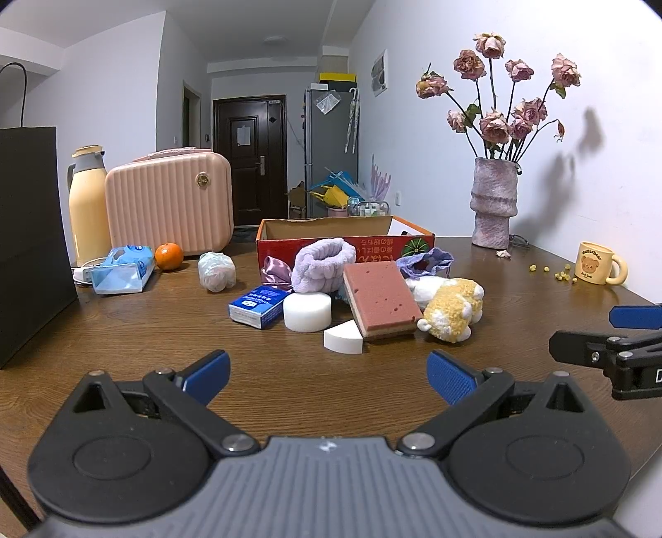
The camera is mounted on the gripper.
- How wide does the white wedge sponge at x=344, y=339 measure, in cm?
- 4.3 cm
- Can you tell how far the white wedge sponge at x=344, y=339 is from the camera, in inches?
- 12.8 in
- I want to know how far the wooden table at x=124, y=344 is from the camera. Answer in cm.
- 32.6 cm
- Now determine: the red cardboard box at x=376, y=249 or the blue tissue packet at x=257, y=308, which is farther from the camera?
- the red cardboard box
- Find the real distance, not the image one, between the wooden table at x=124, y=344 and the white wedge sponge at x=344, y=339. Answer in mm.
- 277 mm
